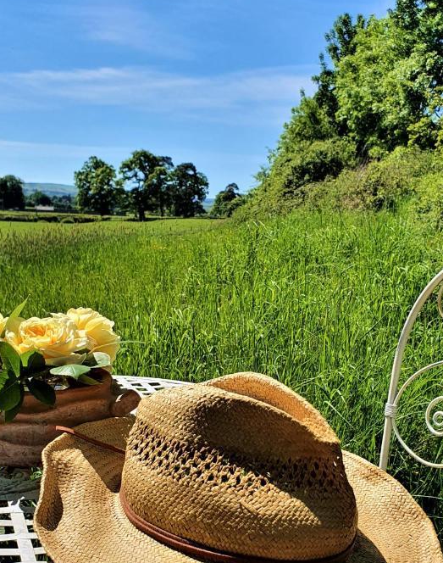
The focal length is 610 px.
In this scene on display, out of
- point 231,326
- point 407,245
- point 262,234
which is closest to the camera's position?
point 231,326

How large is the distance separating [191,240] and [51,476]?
20.3 feet

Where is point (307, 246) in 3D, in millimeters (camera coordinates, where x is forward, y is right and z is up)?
(5307, 742, 303)

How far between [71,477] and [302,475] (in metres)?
0.45

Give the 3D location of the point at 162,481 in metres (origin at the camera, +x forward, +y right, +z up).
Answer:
(1.02, -0.10, -0.33)

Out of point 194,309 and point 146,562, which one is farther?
point 194,309

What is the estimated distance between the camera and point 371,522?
1200mm

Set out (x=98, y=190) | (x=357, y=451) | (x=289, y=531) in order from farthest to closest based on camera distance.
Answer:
(x=98, y=190) → (x=357, y=451) → (x=289, y=531)

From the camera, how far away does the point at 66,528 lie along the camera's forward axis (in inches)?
41.1

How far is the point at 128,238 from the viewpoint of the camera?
310 inches

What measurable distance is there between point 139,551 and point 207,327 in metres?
2.31

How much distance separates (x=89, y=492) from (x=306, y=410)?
0.43 meters

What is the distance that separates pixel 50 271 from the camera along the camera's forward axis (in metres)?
5.81

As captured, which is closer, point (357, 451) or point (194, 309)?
point (357, 451)

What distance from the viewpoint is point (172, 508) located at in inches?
39.4

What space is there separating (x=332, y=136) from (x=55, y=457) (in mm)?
23701

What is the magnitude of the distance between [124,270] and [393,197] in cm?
485

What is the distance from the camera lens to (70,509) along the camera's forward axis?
3.58ft

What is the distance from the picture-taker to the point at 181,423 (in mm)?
1039

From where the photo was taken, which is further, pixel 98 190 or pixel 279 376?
pixel 98 190

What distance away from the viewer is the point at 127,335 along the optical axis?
11.4 feet

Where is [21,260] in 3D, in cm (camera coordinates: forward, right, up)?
(645, -213, 22)

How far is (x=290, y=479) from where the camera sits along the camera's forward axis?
39.2 inches
